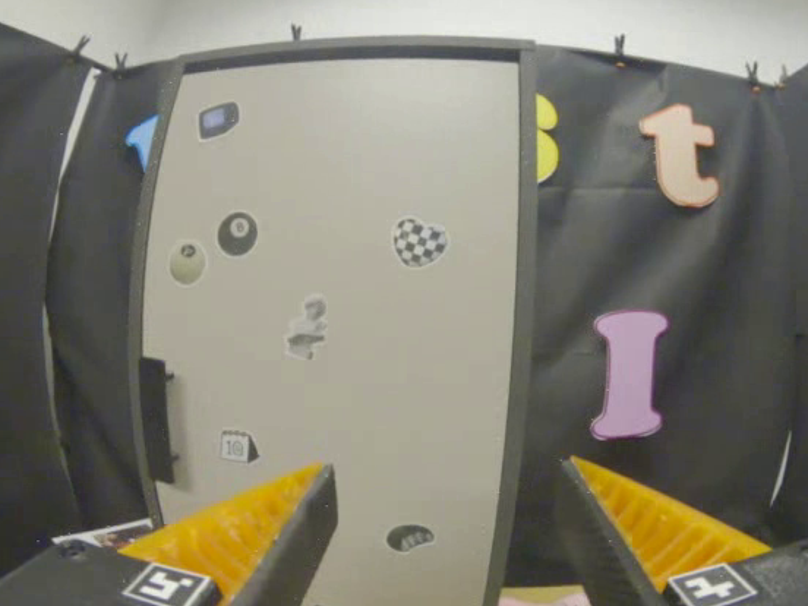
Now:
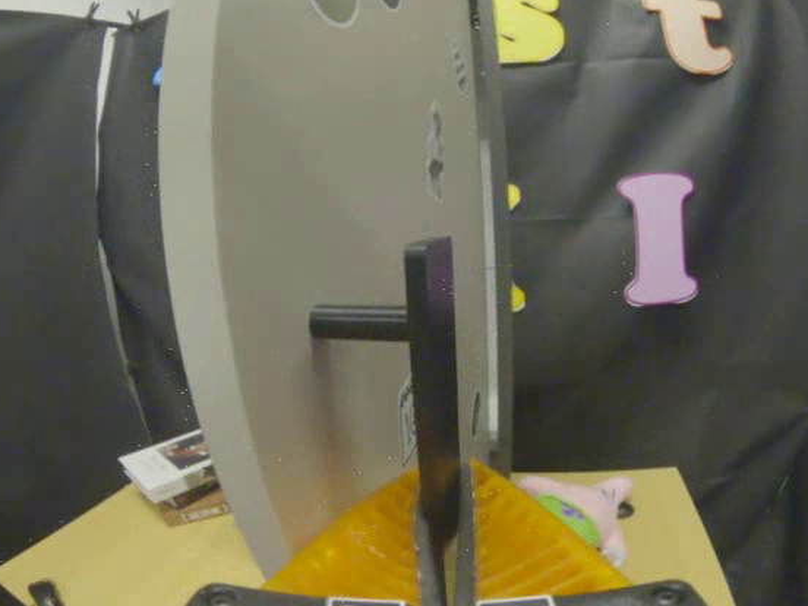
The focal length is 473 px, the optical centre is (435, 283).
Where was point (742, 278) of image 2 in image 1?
[704, 413]
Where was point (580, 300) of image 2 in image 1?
[547, 434]
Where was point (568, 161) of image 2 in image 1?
[548, 293]
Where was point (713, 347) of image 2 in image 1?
[671, 475]
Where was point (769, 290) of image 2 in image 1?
[725, 421]
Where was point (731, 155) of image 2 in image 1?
[706, 292]
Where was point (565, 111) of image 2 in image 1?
[550, 241]
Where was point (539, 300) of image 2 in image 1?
hidden
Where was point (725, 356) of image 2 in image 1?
[675, 483]
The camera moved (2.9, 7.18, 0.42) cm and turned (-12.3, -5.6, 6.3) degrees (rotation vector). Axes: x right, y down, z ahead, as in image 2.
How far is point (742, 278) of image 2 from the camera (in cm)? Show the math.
In image 1: (704, 413)
Lens distortion: too large to triangulate
Estimated depth ≈ 83.6 cm
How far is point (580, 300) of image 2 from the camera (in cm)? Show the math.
In image 1: (547, 434)
Lens distortion: too large to triangulate
Estimated depth ≈ 92.6 cm
